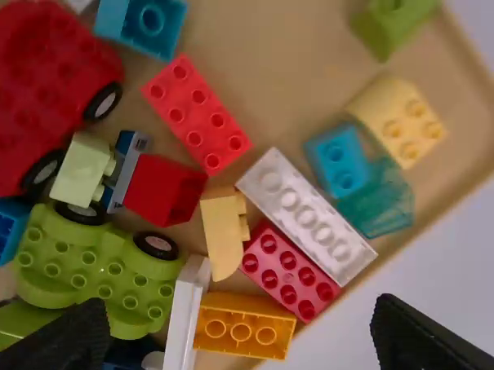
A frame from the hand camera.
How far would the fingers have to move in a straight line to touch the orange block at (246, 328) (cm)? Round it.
about 12 centimeters
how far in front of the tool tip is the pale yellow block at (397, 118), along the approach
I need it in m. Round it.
about 0.11 meters
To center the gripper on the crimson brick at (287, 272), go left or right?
right
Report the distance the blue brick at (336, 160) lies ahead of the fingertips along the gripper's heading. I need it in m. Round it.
about 0.10 meters
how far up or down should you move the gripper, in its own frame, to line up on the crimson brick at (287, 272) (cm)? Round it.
6 centimeters down
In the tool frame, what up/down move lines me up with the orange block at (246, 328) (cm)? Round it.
9 centimeters down
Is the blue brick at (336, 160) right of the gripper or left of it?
right
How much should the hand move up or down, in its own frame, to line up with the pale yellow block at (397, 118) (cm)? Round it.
3 centimeters up
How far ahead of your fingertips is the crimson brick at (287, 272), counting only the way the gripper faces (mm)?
about 87 millimeters
